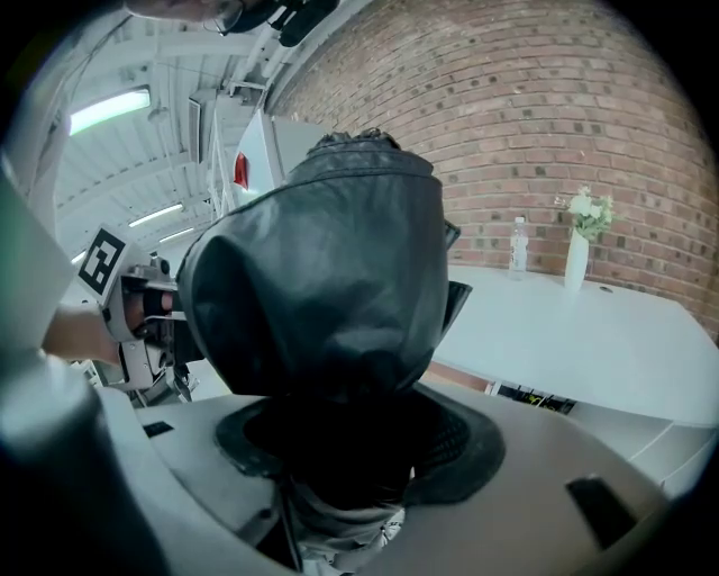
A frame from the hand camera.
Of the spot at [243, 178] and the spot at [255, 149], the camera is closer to the spot at [255, 149].
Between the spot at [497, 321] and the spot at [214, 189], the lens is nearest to the spot at [497, 321].
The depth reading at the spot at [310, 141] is 54.5 cm.
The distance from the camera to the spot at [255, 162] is 49.2 cm.
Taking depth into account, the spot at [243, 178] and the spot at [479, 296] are 102.8 cm apart.
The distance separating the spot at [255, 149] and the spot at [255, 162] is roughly 5.1 cm.
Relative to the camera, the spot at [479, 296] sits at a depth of 48.0 cm.
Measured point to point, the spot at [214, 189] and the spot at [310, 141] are 147.4 cm apart.
